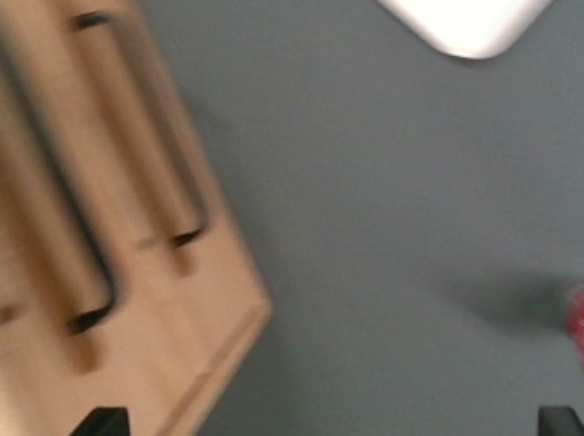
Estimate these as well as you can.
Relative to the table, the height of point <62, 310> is 288 millimetres.
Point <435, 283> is 0 millimetres above the table.
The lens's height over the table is 588 millimetres.
